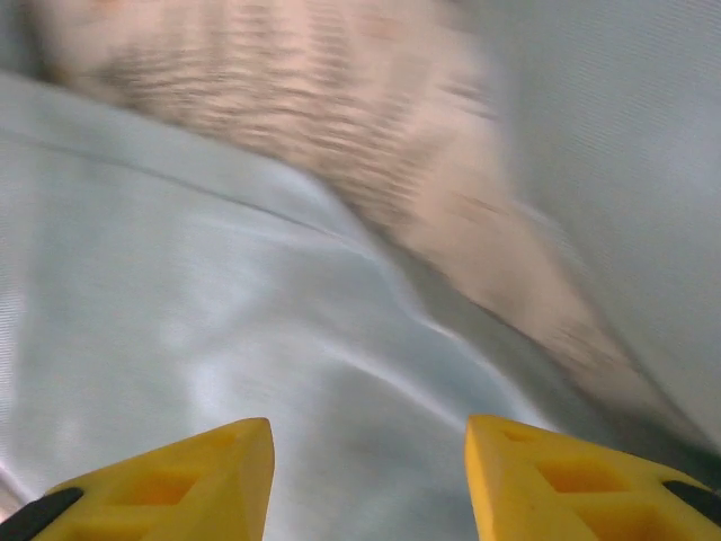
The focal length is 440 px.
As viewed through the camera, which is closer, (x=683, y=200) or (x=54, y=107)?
(x=683, y=200)

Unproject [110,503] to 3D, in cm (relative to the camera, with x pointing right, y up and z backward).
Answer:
(-3.6, -3.3, -6.2)

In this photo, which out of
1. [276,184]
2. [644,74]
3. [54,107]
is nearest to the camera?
[644,74]

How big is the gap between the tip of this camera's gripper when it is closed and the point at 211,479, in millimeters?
37

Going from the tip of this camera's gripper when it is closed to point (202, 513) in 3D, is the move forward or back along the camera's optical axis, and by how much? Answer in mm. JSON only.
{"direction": "back", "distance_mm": 36}

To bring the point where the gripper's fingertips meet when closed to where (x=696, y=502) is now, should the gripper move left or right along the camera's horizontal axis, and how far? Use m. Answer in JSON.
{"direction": "right", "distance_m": 0.043}

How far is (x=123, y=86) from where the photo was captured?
0.194 m

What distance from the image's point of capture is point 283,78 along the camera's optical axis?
0.576 ft

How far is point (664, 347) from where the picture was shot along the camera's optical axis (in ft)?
0.501

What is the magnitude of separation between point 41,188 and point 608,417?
268mm

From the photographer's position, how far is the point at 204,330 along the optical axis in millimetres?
197

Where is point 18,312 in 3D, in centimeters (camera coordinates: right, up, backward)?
(-17.7, -2.2, -22.3)

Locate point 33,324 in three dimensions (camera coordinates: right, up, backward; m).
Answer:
(-0.168, -0.027, -0.221)

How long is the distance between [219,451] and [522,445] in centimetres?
5.2

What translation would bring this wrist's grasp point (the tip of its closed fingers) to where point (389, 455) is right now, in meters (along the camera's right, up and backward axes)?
(0.009, -0.041, -0.088)

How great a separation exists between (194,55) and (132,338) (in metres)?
0.131

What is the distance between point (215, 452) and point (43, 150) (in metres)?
0.206

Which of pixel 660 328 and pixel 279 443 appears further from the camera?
pixel 279 443

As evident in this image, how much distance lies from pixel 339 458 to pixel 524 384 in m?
0.083

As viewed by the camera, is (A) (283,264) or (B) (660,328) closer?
(B) (660,328)

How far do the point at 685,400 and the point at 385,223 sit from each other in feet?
0.407

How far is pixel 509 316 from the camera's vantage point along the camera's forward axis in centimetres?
16.4

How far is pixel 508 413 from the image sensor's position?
16.8 cm

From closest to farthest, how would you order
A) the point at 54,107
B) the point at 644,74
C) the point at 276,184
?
the point at 644,74, the point at 276,184, the point at 54,107

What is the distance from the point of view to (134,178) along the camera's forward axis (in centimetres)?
19.7

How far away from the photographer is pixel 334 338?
0.182 meters

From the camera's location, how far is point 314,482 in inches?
7.55
